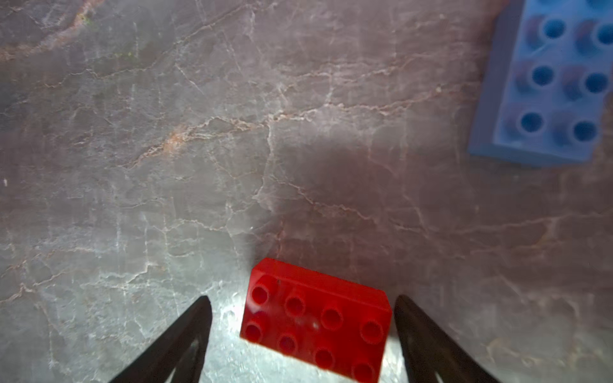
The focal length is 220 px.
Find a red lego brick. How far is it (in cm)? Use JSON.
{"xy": [322, 318], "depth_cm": 9.3}
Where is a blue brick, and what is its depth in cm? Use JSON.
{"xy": [546, 86], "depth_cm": 7.7}
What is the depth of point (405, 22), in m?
0.108
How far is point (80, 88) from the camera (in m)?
0.145
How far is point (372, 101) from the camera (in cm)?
11.0
